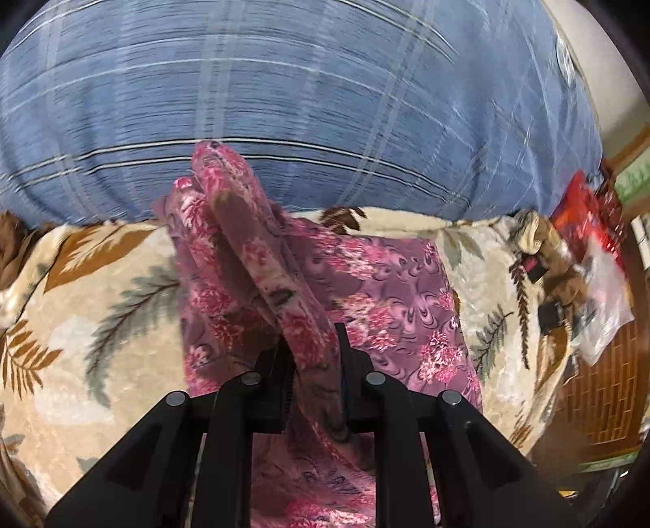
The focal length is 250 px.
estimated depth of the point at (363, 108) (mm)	175
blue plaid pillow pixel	(309, 106)
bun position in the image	Not found
